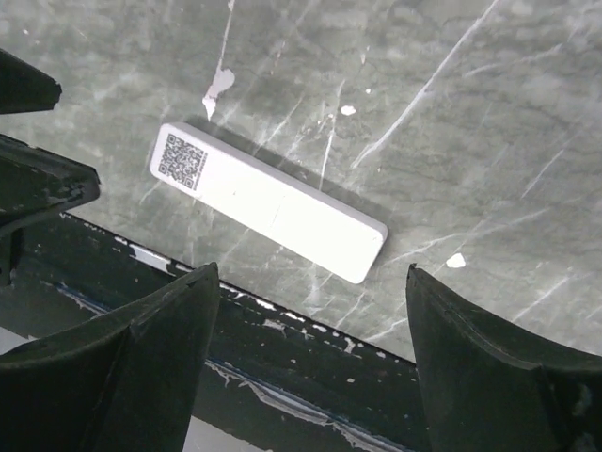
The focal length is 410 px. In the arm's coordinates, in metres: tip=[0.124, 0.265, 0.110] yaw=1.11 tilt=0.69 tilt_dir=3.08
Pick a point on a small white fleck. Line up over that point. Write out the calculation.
Small white fleck: at (455, 263)
Spot straight below the gripper: (362, 224)
Offset right in the picture ≈ 0.050 m
Offset up in the picture ≈ -0.024 m
Picture right, in the arm's axes = (cos(yaw), sin(yaw)) = (cos(1.11), sin(1.11)) = (0.445, 0.896)
Picture up, in the arm's axes = (-sin(yaw), cos(yaw)) = (-0.896, 0.445)
Move = offset right × picture right + offset up × picture up = 0.050 × (0.445, 0.896) + (-0.024) × (-0.896, 0.445) = (0.044, 0.034) m
Target = tip + move = (0.124, 0.265) + (0.044, 0.034) = (0.168, 0.299) m
Length of the move = √(0.044² + 0.034²) = 0.056 m
Lined up before moving (within 0.02 m)? 0.056 ≥ 0.02, so no
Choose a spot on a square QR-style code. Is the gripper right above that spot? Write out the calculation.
Square QR-style code: at (184, 159)
Spot straight below the gripper: (362, 224)
Offset right in the picture ≈ -0.108 m
Offset up in the picture ≈ 0.033 m
Picture right, in the arm's axes = (cos(yaw), sin(yaw)) = (cos(1.11), sin(1.11)) = (0.445, 0.896)
Picture up, in the arm's axes = (-sin(yaw), cos(yaw)) = (-0.896, 0.445)
Move = offset right × picture right + offset up × picture up = -0.108 × (0.445, 0.896) + 0.033 × (-0.896, 0.445) = (-0.078, -0.082) m
Target = tip + move = (0.124, 0.265) + (-0.078, -0.082) = (0.046, 0.183) m
Length of the move = √((-0.078)² + (-0.082)²) = 0.113 m
Lined up (within 0.02 m)? 0.113 ≥ 0.02, so no
